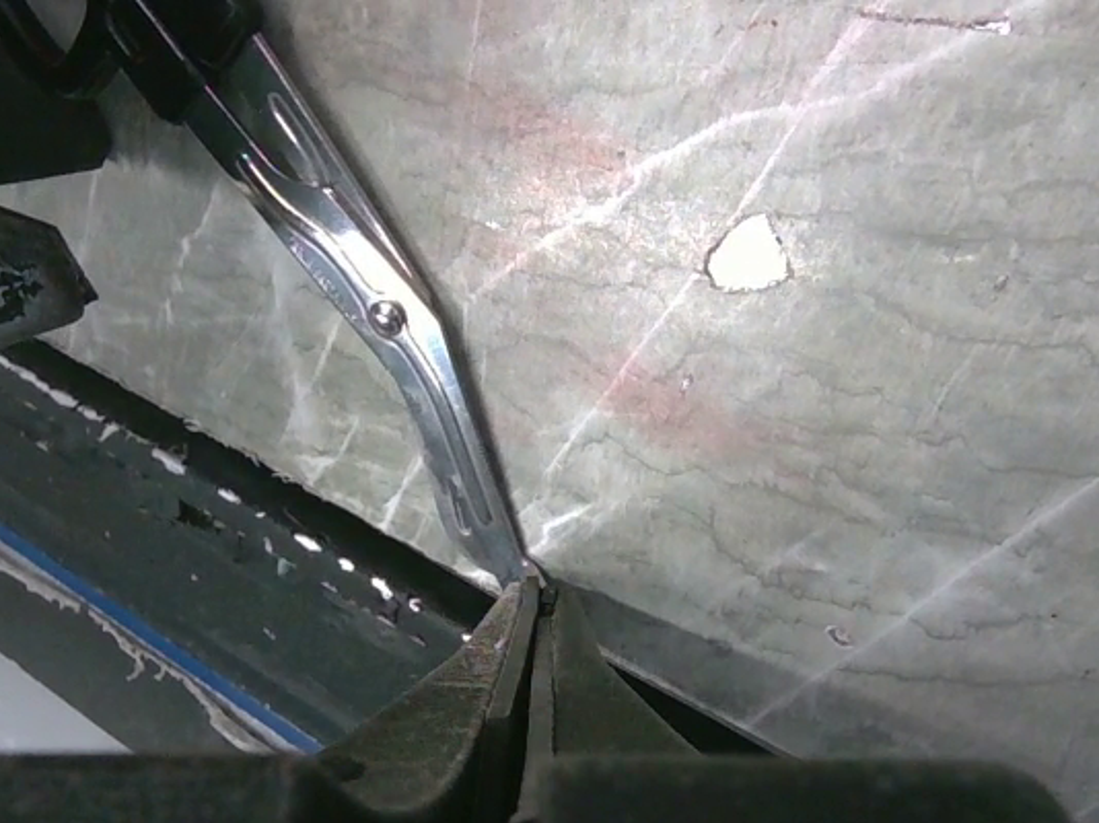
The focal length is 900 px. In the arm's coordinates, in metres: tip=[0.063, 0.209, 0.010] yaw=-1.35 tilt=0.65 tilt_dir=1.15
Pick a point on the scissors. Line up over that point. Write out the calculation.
Scissors: at (186, 46)
Spot straight below the gripper: (551, 592)
Offset right in the image ≈ -0.061 m
Offset up in the image ≈ 0.082 m
Image right, in the arm's axes = (cos(yaw), sin(yaw)) = (cos(-1.35), sin(-1.35)) = (0.219, -0.976)
Image up, in the arm's axes = (-sin(yaw), cos(yaw)) = (0.976, 0.219)
Move = offset right · image right + offset up · image up = -0.061 · (0.219, -0.976) + 0.082 · (0.976, 0.219) = (0.067, 0.077) m
New position = tip + move = (0.063, 0.209) + (0.067, 0.077) = (0.130, 0.286) m
Length of the move = √(0.067² + 0.077²) = 0.102 m
Lined up already (within 0.02 m)? 0.102 ≥ 0.02, so no
